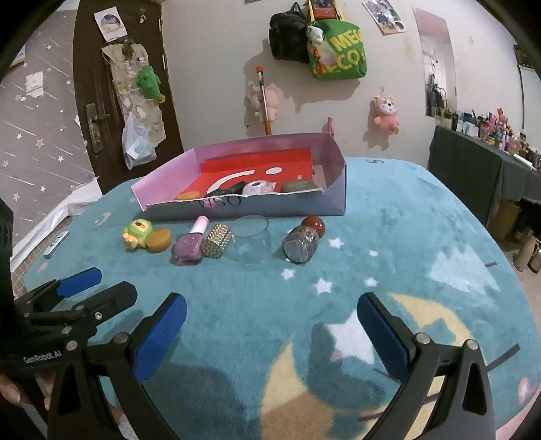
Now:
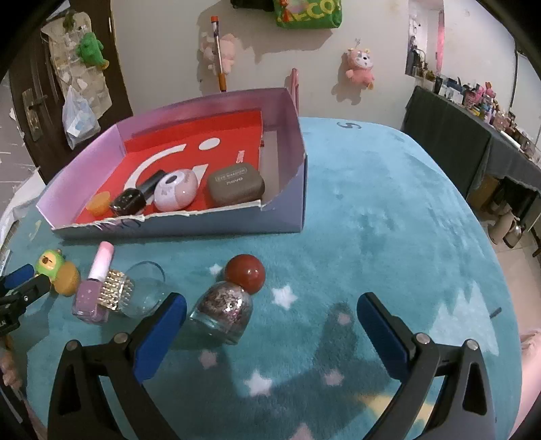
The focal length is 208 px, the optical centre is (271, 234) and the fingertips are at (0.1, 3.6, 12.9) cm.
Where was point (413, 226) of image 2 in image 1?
[418, 215]
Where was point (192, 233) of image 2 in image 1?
[271, 213]
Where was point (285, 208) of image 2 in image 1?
[335, 196]
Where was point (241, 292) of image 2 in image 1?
[313, 229]
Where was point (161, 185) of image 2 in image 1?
[248, 186]
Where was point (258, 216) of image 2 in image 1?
[318, 200]
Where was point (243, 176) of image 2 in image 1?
[306, 185]
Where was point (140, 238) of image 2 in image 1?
[229, 218]
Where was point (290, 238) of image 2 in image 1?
[337, 217]
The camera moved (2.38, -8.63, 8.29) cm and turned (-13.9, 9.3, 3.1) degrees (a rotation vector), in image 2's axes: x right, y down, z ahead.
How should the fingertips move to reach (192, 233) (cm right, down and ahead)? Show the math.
Same point in image 1: (271, 213)
Lens distortion: small
Without the rotation = (271, 213) rotated by (13.9, -9.3, -3.1) degrees = (233, 160)
Disparity in y = 160 - 233 = -73 px
Pixels from centre = 160 - 234 = -74 px
Depth = (focal length × move down - pixels from centre × move ahead) / disparity = (208 × (-8.63) - (-74) × 8.29) / (-73) = (-1795.04 - (-613.46)) / (-73) = -1181.58 / (-73) = 16.2 cm
Right of the camera ≈ -6.5 cm
Down from the camera ≈ -0.1 cm
Offset = (right, down, depth) - fingertips = (-6.5, -0.1, 16.2) - (0.1, 3.6, 12.9) = (-6.6, -3.7, 3.3) cm
Is that point where the fingertips would close? no
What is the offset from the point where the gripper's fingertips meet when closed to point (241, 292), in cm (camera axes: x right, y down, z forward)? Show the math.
Same point in image 1: (313, 229)
Lens distortion: small
Without the rotation = (313, 229) rotated by (13.9, -9.3, -3.1) degrees = (278, 176)
Disparity in y = 176 - 292 = -116 px
Pixels from centre = 176 - 234 = -58 px
Depth = (focal length × move down - pixels from centre × move ahead) / disparity = (208 × (-8.63) - (-58) × 8.29) / (-116) = (-1795.04 - (-480.82)) / (-116) = -1314.22 / (-116) = 11.3 cm
Right of the camera = (x - centre x) × depth / focal length = (241 - 271) × 11.3 / 208 = -1.6 cm
Down from the camera = (y - centre y) × depth / focal length = (292 - 234) × 11.3 / 208 = 3.2 cm
Offset = (right, down, depth) - fingertips = (-1.6, 3.2, 11.3) - (0.1, 3.6, 12.9) = (-1.7, -0.4, -1.6) cm
Is that point where the fingertips would close? yes
